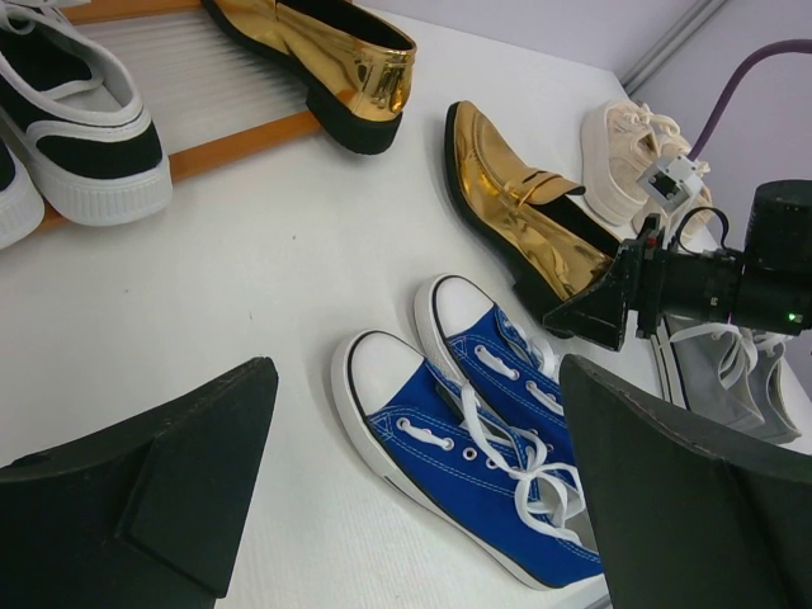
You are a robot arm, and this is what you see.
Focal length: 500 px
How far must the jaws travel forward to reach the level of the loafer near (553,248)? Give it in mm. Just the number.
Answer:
262
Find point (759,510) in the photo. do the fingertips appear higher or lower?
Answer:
higher
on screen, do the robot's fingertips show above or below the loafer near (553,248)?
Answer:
below
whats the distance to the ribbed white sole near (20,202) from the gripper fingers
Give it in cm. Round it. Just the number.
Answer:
26
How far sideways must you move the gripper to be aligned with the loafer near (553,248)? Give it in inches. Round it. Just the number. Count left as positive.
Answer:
-5
